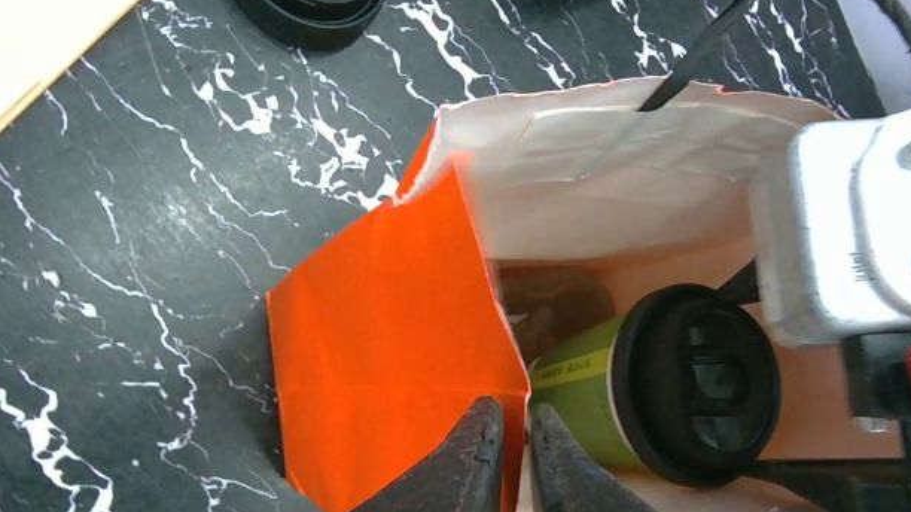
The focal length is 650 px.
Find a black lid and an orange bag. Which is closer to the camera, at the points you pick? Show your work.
Black lid: pixel (313, 3), depth ≈ 33.9 cm
Orange bag: pixel (558, 177), depth ≈ 24.7 cm
Depths: 24.7 < 33.9
Answer: orange bag
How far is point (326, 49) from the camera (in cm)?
38.0
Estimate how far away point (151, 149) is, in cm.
33.6
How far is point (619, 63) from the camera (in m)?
0.49
